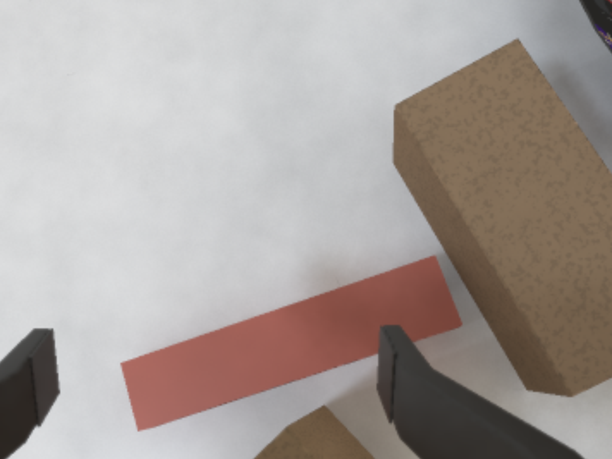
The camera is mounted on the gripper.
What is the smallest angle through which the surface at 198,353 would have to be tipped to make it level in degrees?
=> About 0°.
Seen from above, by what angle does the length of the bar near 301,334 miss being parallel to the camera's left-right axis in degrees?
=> About 19°.
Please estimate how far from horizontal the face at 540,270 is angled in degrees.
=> About 0°.
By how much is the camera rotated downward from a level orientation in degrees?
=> About 76°.
